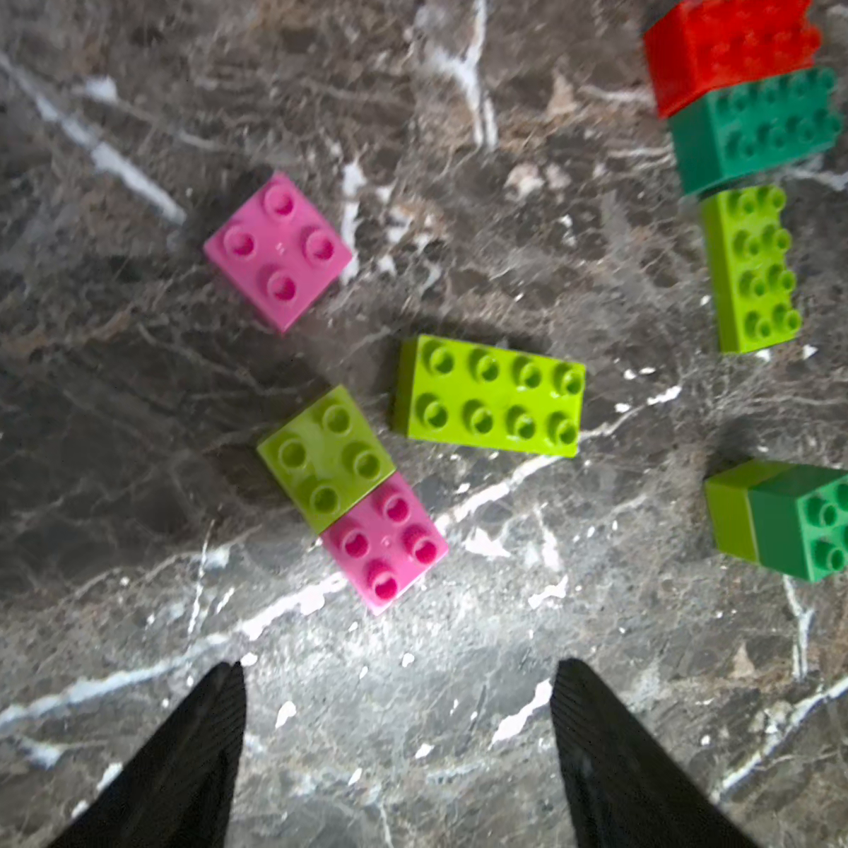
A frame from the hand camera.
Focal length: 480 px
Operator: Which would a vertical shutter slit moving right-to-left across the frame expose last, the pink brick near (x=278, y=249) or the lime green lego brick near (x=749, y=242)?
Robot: the pink brick
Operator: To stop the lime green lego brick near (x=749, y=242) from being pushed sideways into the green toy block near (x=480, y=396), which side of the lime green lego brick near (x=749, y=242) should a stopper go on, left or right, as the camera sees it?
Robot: left
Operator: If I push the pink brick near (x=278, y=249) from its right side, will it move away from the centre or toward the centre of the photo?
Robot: away from the centre
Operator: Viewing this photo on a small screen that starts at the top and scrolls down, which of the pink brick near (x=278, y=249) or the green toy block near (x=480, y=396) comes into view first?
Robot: the pink brick
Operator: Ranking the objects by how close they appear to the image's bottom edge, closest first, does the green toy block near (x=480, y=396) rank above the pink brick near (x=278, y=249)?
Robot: yes
